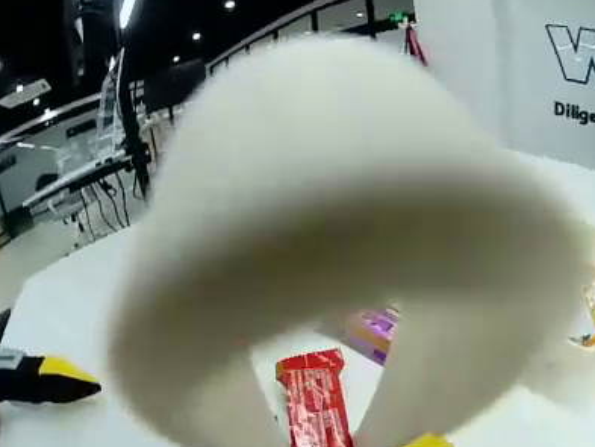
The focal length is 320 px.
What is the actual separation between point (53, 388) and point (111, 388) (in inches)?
1.95

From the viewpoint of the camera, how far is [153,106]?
2388mm

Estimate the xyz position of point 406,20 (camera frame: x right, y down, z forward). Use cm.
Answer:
(110.2, -225.6, 281.6)

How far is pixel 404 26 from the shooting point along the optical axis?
2.855 metres

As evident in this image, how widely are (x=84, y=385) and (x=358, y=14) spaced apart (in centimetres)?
417.0

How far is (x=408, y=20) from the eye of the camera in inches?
110.08

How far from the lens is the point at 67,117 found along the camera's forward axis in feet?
14.575

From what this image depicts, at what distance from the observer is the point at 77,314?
0.284m

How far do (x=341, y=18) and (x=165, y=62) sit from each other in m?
3.278

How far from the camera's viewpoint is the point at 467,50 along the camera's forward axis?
1.900 m

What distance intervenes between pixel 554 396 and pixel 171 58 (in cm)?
628.9

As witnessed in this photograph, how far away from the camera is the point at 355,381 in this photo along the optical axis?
0.541 feet

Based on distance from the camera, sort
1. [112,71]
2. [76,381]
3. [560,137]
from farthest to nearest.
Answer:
1. [560,137]
2. [112,71]
3. [76,381]

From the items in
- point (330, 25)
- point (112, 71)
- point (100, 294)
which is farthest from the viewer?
point (330, 25)

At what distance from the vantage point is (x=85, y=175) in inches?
23.83

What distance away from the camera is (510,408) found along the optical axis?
120 millimetres

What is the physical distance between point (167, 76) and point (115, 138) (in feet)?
6.944

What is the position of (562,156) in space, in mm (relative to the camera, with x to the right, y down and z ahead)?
(1947, -606, 1760)

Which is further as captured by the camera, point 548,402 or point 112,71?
point 112,71

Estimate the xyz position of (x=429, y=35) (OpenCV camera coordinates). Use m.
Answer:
(1.000, -1.560, 2.097)

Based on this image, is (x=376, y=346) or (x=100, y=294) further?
(x=100, y=294)

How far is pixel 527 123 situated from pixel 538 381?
8.417 ft

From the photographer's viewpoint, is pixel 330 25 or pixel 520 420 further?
pixel 330 25
